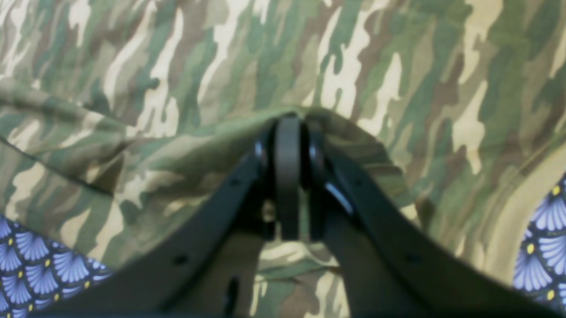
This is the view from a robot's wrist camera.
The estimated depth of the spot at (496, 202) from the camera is 6.8 inches.
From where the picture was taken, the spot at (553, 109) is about 6.8 inches away.
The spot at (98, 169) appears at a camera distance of 8.2 inches.
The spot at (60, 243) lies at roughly 8.9 inches from the camera.
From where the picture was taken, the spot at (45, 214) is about 8.9 inches away.
